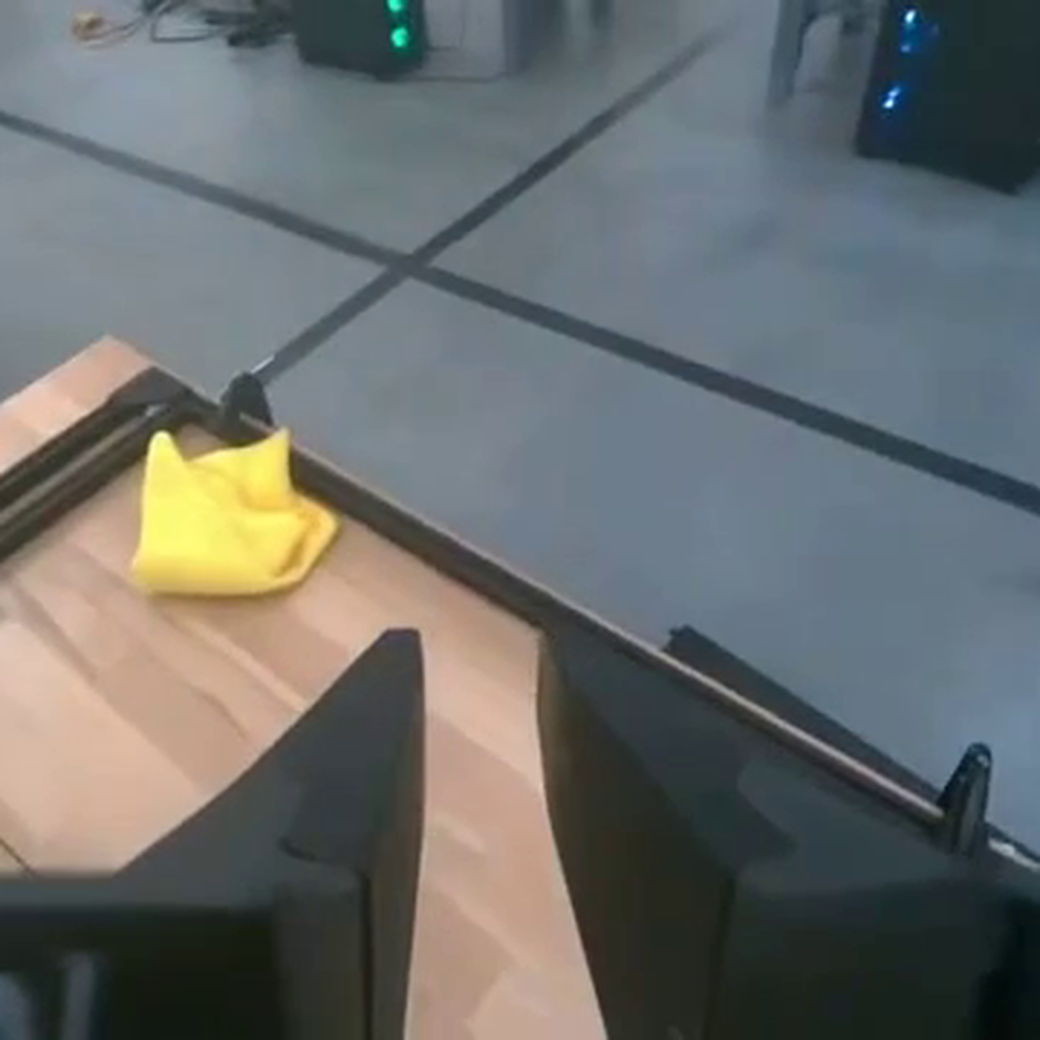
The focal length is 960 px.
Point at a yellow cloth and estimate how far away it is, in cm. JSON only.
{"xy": [235, 535], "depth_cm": 76.1}
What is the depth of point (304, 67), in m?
3.518
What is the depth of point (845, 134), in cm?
277.8
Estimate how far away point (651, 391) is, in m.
2.136
